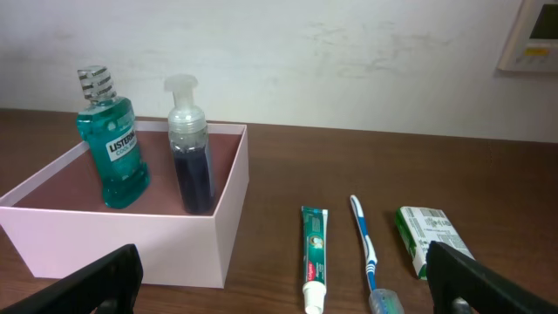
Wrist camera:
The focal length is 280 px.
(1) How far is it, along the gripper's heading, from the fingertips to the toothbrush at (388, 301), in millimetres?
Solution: 106 mm.
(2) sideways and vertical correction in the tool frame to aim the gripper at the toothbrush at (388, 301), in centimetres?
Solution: 10.1 cm to the right, 15.4 cm down.
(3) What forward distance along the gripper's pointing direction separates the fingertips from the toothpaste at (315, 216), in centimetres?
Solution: 21.8 cm.
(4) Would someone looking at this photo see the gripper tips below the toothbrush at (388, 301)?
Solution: No.
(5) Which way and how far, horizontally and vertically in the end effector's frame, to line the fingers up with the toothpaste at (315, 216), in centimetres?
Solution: 4.7 cm to the right, 14.4 cm down.
